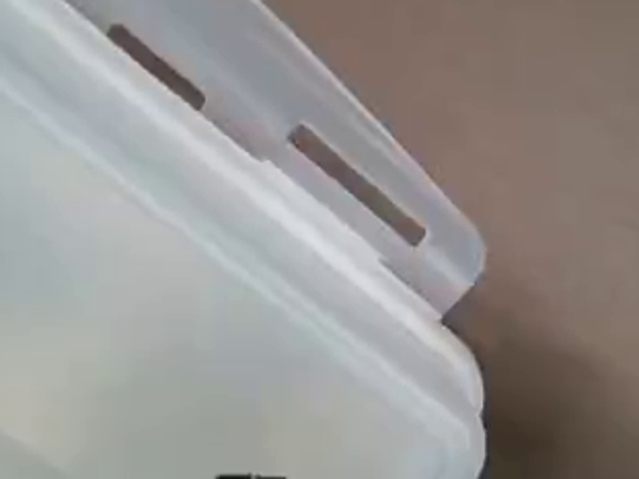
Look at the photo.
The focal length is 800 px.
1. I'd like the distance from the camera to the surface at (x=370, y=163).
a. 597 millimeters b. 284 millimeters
b. 284 millimeters
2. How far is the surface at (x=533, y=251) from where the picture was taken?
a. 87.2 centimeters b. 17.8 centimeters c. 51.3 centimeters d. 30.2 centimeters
d. 30.2 centimeters
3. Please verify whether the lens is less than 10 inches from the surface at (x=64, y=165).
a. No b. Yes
b. Yes
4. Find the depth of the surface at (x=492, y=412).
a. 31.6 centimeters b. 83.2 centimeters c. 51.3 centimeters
a. 31.6 centimeters
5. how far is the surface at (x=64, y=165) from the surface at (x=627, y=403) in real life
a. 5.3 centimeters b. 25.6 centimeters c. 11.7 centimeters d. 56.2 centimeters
b. 25.6 centimeters
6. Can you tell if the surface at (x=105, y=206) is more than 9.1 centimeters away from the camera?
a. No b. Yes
b. Yes
